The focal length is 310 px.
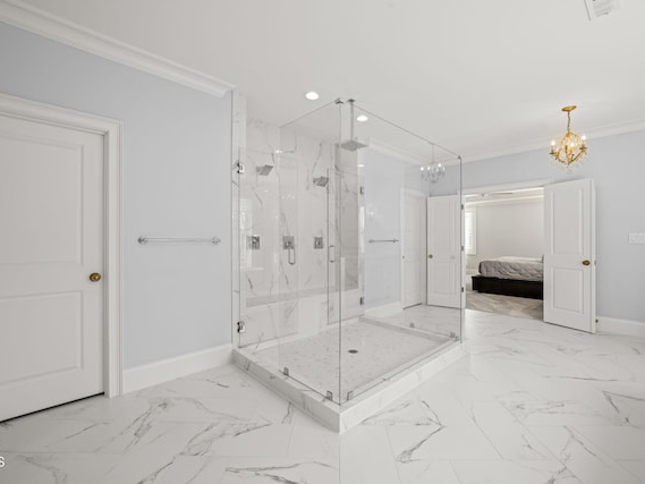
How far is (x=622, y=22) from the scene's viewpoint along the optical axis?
195 cm

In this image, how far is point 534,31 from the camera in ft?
6.76

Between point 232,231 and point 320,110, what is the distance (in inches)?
52.9

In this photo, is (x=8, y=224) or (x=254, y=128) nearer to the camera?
(x=8, y=224)

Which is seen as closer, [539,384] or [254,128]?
[539,384]

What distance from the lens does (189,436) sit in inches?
69.6

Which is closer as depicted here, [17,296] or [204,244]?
[17,296]

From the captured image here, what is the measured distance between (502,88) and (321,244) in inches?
90.1

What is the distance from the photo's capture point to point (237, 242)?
9.61 ft

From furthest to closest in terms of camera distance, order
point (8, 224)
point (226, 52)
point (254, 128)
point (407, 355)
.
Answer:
point (254, 128) → point (407, 355) → point (226, 52) → point (8, 224)

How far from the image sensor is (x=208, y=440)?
174cm

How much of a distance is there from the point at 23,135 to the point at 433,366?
340cm

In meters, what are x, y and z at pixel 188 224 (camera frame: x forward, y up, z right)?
(2.62, 0.14, -1.13)

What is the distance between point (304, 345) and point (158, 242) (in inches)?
59.8

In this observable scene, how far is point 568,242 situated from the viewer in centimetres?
395

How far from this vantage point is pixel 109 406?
211cm

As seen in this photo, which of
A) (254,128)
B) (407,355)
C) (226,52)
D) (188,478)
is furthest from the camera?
(254,128)

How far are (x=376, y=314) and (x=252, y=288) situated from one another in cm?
135

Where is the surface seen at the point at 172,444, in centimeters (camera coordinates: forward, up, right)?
(170, -112, -82)

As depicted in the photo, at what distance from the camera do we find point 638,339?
137 inches

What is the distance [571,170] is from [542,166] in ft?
1.17

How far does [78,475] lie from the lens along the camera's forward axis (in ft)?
4.89

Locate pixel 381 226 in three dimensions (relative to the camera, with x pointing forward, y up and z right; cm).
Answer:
(305, 16, 60)
